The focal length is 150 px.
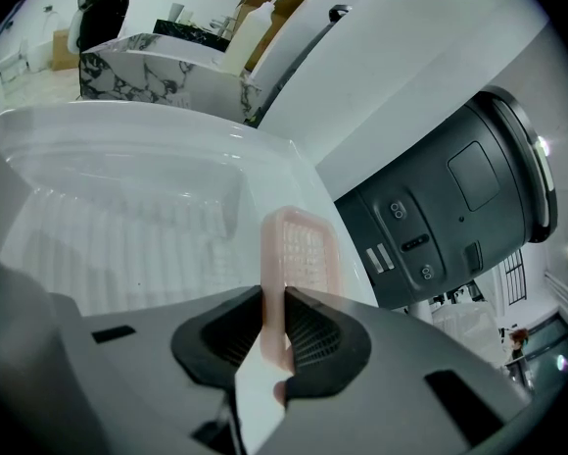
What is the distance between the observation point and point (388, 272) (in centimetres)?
45.1

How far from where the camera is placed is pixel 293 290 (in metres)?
0.11

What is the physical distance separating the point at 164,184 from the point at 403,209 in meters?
0.54

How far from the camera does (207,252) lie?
152 millimetres

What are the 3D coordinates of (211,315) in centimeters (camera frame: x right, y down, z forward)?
(-3.5, 4.4, 6.3)

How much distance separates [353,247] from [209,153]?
0.705 feet

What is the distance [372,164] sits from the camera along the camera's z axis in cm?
29.9

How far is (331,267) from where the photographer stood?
0.495 ft

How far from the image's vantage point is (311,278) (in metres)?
0.14

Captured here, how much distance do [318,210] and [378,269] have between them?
431 millimetres

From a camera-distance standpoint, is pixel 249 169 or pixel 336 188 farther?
pixel 336 188

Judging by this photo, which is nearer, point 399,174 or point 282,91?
point 282,91

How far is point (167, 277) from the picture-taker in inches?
4.67

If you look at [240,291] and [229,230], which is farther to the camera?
[229,230]

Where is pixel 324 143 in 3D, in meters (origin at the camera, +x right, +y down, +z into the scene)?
(0.066, -0.132, 0.210)

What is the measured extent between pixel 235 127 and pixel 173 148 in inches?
3.48

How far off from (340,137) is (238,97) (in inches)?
12.68

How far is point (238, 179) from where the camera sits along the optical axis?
16.9cm

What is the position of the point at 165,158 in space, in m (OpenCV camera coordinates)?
(-0.121, -0.069, 0.114)

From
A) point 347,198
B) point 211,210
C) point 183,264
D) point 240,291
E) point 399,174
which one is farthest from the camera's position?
point 347,198

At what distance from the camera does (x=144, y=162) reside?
101 millimetres

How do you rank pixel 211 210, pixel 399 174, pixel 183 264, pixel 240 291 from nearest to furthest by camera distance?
1. pixel 240 291
2. pixel 183 264
3. pixel 211 210
4. pixel 399 174

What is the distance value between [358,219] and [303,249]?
0.41 metres
